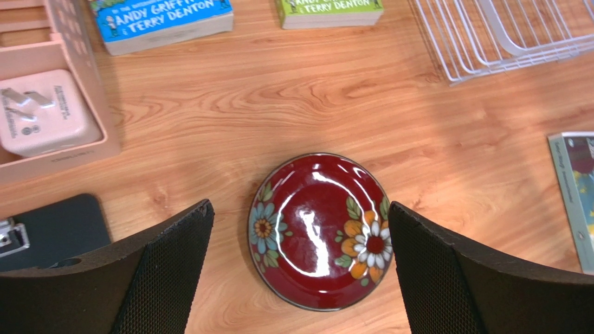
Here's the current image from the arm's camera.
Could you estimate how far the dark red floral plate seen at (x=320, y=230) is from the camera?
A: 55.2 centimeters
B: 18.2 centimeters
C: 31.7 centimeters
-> C
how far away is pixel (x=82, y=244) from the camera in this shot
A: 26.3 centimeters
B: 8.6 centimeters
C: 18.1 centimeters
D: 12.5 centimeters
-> A
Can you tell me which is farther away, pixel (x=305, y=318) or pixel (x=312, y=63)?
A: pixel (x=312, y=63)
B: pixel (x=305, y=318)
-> A
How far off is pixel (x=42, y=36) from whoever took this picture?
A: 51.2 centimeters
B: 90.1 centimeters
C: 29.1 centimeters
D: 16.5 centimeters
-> C
